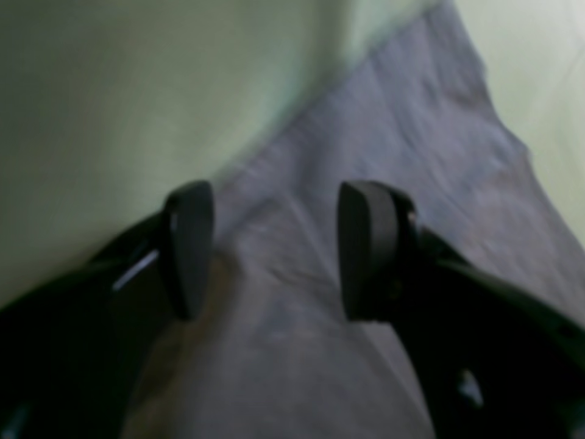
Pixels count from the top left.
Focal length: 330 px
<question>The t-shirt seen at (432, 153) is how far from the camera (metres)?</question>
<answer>approx. 0.224m</answer>
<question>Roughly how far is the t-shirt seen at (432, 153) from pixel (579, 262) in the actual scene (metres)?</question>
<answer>approx. 0.188m</answer>
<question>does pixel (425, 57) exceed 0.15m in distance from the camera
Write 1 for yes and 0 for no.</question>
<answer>1</answer>
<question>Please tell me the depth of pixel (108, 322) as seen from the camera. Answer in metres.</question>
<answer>approx. 0.064m</answer>
